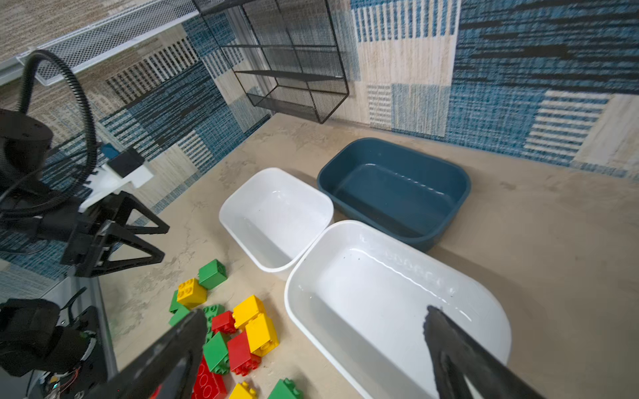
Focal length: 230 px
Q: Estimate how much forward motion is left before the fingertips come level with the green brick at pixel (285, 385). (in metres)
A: 0.089 m
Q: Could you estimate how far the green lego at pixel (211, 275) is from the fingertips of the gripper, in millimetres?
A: 397 mm
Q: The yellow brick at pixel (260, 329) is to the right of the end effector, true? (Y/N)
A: N
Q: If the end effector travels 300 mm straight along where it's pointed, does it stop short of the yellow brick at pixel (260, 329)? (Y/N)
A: N
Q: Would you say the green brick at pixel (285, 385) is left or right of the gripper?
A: left
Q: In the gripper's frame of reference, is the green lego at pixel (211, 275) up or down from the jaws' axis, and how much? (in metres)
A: 0.231 m down
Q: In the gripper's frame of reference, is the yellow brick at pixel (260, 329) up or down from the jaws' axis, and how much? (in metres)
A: 0.229 m down
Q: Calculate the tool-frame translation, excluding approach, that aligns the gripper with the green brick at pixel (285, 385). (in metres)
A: 0.037 m left; 0.238 m down
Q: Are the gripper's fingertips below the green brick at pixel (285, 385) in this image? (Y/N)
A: N
